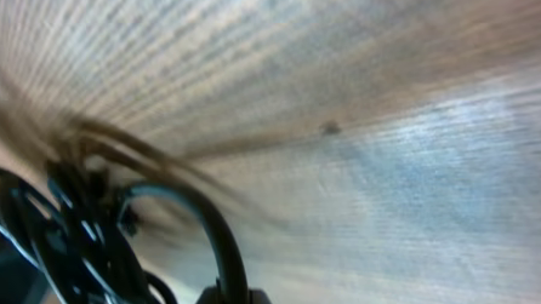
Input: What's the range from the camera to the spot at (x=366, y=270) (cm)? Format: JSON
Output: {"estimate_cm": 13.1}
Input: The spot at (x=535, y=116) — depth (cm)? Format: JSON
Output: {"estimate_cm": 6.5}
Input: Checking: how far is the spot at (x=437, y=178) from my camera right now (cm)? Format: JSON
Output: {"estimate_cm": 8.5}
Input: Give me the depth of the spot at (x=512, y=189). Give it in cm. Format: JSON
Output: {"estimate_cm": 7.8}
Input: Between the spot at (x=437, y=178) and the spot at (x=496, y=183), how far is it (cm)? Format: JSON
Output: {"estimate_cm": 1.1}
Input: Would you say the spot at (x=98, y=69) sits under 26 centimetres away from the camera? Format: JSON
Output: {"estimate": true}
